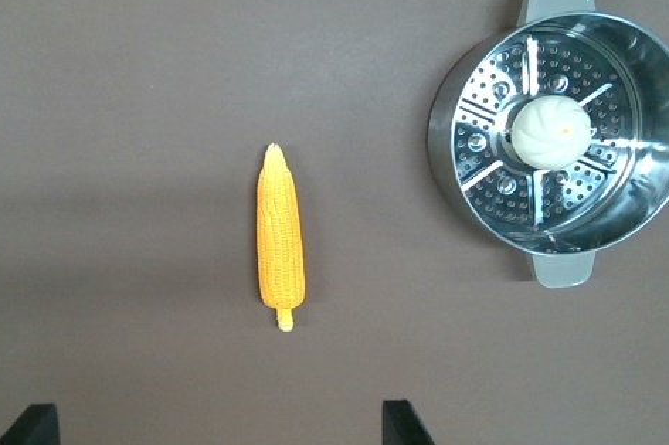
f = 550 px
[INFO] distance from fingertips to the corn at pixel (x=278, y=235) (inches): 16.7
